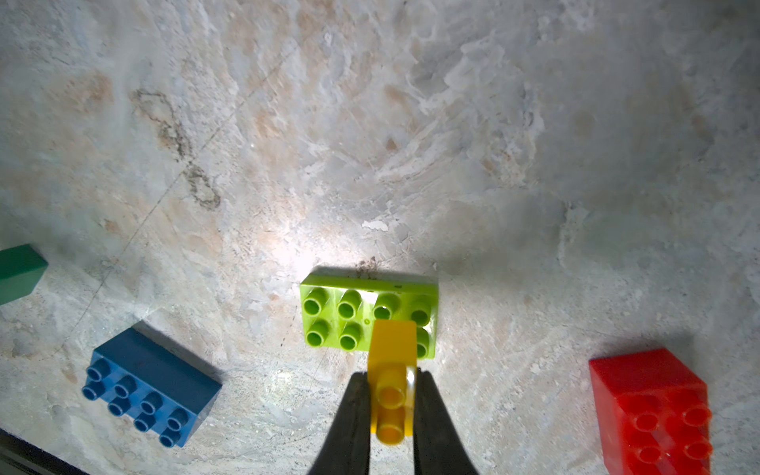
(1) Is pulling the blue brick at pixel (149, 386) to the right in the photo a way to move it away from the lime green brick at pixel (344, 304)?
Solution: no
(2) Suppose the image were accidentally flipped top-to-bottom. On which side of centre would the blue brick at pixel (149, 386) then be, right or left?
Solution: left
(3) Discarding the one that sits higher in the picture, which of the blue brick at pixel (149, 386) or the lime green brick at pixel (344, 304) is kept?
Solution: the blue brick
